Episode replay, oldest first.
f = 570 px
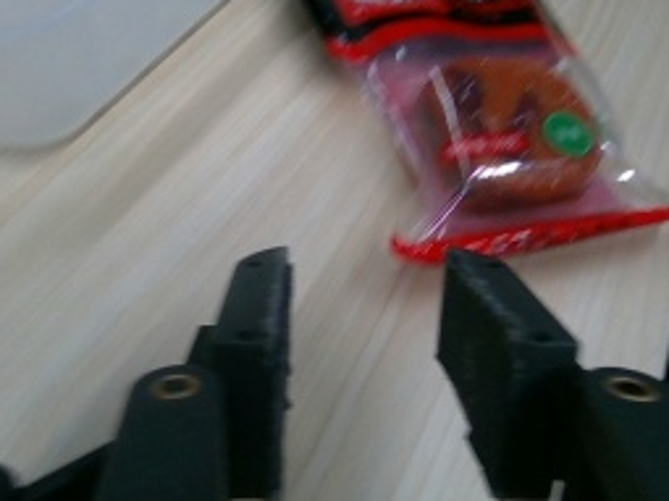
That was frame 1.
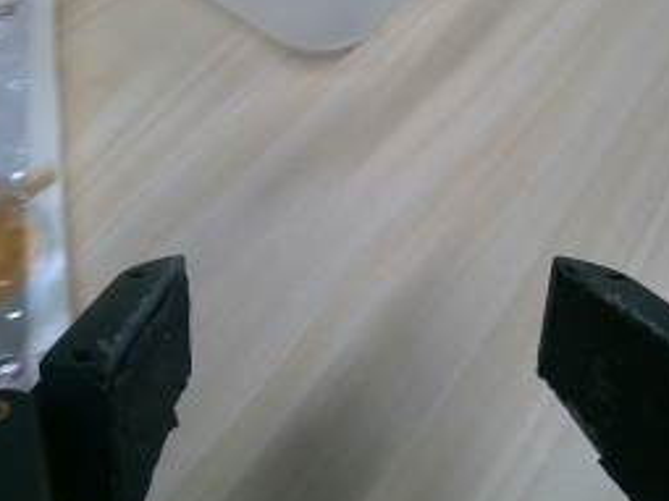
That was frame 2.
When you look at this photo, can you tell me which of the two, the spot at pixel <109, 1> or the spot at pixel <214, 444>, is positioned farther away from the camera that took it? the spot at pixel <109, 1>
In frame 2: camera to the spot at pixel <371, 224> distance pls around 165 millimetres
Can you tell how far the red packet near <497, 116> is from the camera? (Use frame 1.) around 187 millimetres
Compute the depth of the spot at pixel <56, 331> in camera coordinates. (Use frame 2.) around 138 millimetres
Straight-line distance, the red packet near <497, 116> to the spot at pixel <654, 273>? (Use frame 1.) around 77 millimetres
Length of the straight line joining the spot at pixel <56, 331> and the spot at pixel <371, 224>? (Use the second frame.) around 88 millimetres
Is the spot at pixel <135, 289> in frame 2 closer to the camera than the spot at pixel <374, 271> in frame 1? yes
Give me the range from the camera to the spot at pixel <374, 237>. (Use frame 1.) around 181 millimetres
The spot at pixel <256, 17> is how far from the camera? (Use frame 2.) around 191 millimetres
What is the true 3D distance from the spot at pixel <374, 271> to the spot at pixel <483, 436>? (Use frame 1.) around 94 millimetres
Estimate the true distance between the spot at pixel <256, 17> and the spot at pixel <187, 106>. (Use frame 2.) around 41 millimetres
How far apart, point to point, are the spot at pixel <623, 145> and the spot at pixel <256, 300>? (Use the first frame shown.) around 192 millimetres
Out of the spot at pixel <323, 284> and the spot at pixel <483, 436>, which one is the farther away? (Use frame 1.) the spot at pixel <323, 284>
